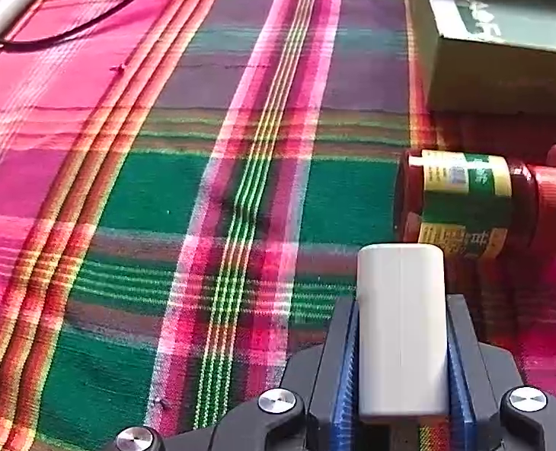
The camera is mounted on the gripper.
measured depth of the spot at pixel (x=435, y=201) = 12 centimeters
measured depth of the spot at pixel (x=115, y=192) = 18 centimeters
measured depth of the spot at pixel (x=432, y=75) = 16 centimeters
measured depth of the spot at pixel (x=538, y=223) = 12 centimeters
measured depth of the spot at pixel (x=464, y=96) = 17 centimeters
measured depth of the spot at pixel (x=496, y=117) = 17 centimeters
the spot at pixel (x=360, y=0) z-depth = 24 centimeters
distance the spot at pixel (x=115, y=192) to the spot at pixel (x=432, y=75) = 13 centimeters
